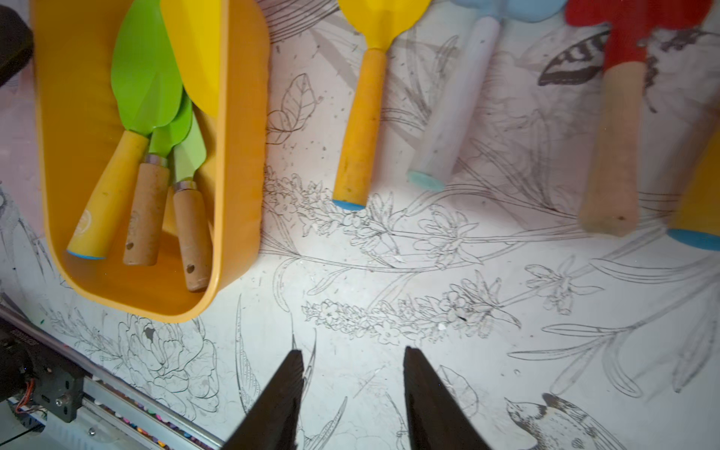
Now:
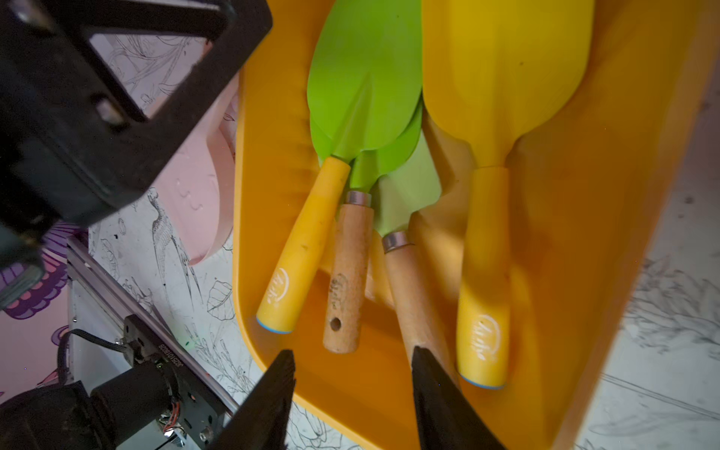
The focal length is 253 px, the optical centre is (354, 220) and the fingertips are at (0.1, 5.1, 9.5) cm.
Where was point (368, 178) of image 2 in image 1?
[162, 146]
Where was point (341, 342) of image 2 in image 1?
[133, 256]
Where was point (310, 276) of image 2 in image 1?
[114, 216]
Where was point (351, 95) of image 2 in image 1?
[147, 88]
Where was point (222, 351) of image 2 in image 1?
[77, 319]
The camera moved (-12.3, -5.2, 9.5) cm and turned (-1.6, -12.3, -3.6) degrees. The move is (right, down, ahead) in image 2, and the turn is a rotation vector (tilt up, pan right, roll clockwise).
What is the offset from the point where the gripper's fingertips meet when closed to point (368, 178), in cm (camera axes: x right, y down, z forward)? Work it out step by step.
Same point in image 1: (162, 146)
Lens distortion: small
With the camera's turn undone = (162, 146) rotated by (1.6, 12.3, 3.6) degrees = (240, 139)
Disparity in x = 240 - 368 = -128 px
Pixels from centre = 240 - 354 = -114 px
Depth = (focal length * move right - pixels from centre * move ahead) / disparity = (253 * (-12.3) - (-114) * 9.5) / (-128) = (-3111.9 - (-1083)) / (-128) = -2028.9 / (-128) = 15.9 cm
Right of the camera = (x - centre x) * depth / focal length = (368 - 354) * 15.9 / 253 = 0.9 cm
Down from the camera = (y - centre y) * depth / focal length = (178 - 220) * 15.9 / 253 = -2.6 cm
From the fingertips = (right, down, depth) - fingertips = (0.9, -2.6, 15.9) - (0.1, 5.1, 9.5) = (0.8, -7.7, 6.4) cm
If I closed now, would that point be between the fingertips? no
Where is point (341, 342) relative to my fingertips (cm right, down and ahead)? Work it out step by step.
Same point in image 1: (133, 256)
Lens distortion: small
With the camera's turn undone = (133, 256) rotated by (1.6, 12.3, 3.6) degrees = (214, 234)
Disparity in x = 214 - 341 = -127 px
Pixels from centre = 214 - 354 = -140 px
Depth = (focal length * move right - pixels from centre * move ahead) / disparity = (253 * (-12.3) - (-140) * 9.5) / (-127) = (-3111.9 - (-1330)) / (-127) = -1781.9 / (-127) = 14.0 cm
Right of the camera ≈ -0.7 cm
Down from the camera ≈ 6.3 cm
From the fingertips = (right, down, depth) - fingertips = (-0.7, 6.3, 14.0) - (0.1, 5.1, 9.5) = (-0.8, 1.2, 4.5) cm
If I closed now, would that point be between the fingertips? no
